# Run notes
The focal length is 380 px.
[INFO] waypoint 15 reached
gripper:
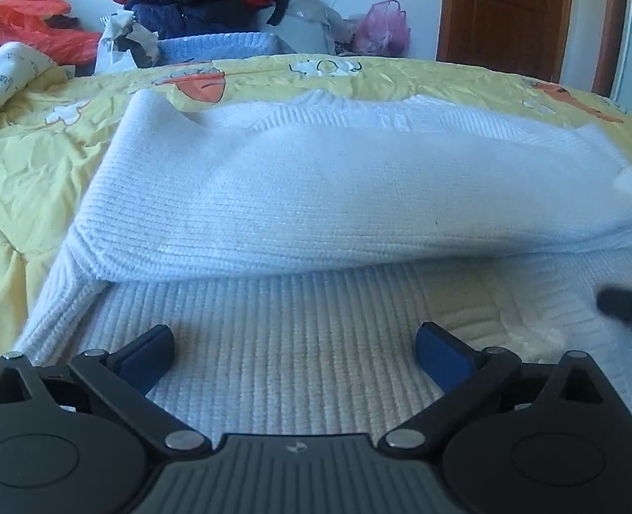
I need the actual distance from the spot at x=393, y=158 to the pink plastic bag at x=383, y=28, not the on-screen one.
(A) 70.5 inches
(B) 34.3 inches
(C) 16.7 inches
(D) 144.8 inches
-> (A) 70.5 inches
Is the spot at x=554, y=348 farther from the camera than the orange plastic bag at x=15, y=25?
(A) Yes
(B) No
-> (B) No
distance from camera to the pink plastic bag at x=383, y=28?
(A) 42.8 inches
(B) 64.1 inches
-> (B) 64.1 inches
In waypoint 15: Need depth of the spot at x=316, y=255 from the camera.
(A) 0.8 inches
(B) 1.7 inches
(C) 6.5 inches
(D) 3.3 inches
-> (C) 6.5 inches
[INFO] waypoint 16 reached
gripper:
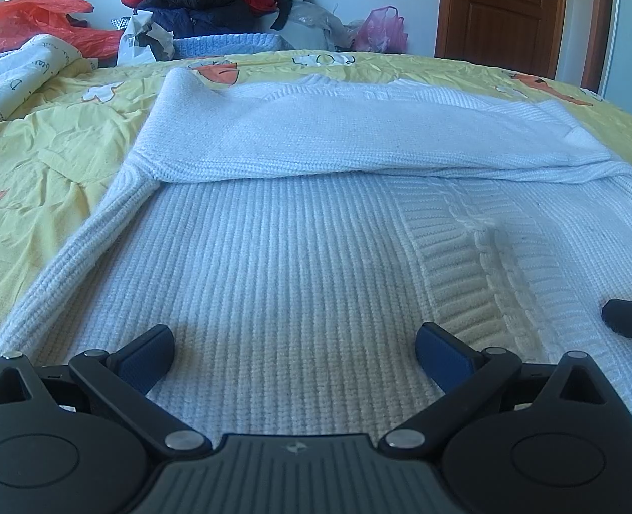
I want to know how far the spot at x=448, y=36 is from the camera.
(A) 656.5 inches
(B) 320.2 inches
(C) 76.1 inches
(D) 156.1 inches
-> (C) 76.1 inches
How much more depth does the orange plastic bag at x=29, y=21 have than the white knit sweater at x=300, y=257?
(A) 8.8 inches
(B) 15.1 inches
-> (B) 15.1 inches
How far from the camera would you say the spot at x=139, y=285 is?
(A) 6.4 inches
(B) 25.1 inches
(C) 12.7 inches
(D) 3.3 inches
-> (A) 6.4 inches
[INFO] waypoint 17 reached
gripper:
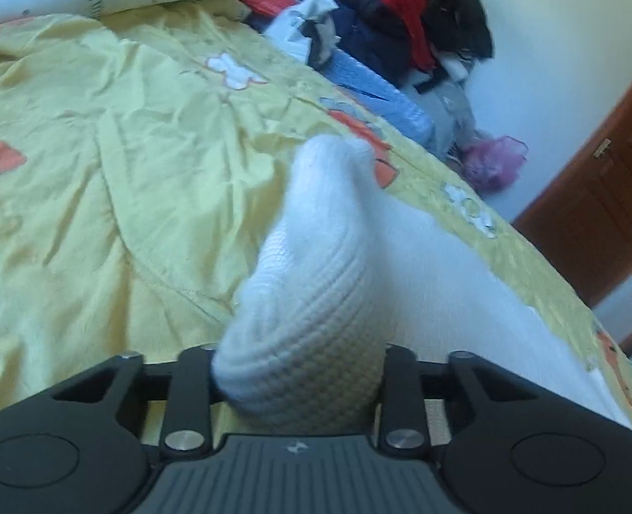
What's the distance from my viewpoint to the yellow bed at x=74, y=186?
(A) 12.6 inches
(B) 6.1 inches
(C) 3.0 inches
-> (B) 6.1 inches
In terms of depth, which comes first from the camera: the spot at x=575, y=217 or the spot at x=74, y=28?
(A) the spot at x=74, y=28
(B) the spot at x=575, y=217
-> (A) the spot at x=74, y=28
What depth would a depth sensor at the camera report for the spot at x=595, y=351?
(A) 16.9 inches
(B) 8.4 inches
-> (A) 16.9 inches
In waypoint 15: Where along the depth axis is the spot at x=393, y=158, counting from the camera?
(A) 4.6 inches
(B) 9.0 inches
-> (B) 9.0 inches
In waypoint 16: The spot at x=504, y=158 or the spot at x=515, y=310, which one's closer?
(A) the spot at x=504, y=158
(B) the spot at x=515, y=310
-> (B) the spot at x=515, y=310
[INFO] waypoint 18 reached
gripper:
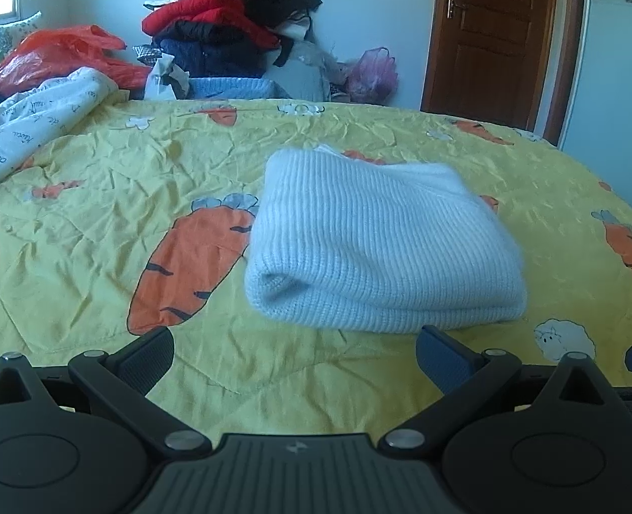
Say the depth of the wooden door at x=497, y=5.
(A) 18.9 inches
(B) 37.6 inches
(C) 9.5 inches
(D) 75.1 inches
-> (D) 75.1 inches
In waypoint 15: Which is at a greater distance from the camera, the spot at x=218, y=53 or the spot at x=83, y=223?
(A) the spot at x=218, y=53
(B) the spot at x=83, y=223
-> (A) the spot at x=218, y=53
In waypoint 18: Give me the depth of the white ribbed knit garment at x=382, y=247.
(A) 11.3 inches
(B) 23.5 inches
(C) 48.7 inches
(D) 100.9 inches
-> (A) 11.3 inches
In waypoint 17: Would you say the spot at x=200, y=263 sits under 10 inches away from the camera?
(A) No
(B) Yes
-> (B) Yes
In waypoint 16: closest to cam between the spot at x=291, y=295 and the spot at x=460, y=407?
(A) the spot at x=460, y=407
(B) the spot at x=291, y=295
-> (A) the spot at x=460, y=407
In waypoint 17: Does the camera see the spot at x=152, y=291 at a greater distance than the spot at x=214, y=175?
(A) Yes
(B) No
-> (B) No
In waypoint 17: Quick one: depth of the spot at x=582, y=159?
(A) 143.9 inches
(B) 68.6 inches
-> (B) 68.6 inches
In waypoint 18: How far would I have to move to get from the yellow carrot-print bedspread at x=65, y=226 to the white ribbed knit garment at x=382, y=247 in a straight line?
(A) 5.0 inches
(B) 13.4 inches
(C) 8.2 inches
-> (B) 13.4 inches
